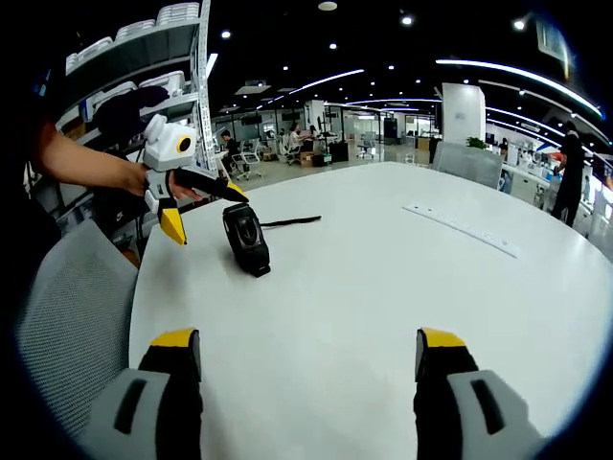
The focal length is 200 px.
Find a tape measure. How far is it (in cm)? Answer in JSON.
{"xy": [247, 239], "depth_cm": 26.5}
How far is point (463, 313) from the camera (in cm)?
17.6
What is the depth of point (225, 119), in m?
5.112
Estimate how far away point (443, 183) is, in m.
0.636
